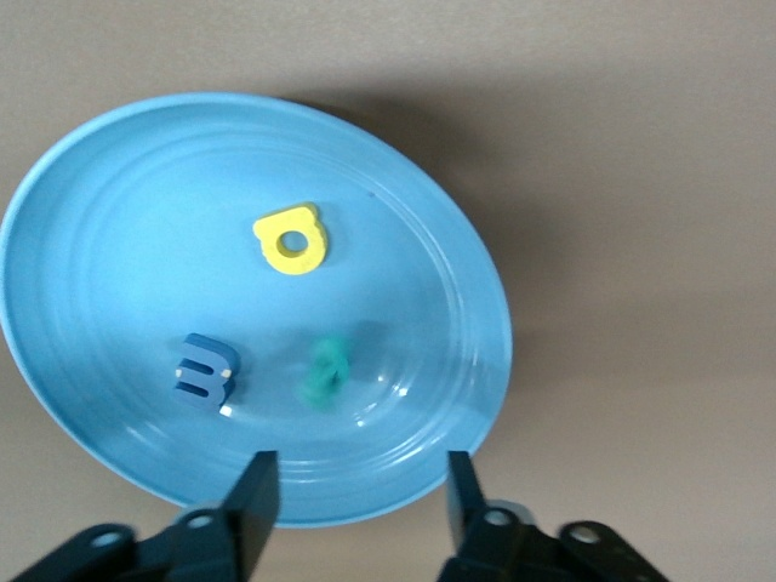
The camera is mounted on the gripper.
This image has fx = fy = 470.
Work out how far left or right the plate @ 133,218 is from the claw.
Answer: Probably 8.6 cm to the left.
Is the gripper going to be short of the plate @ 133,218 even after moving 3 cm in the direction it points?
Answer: No
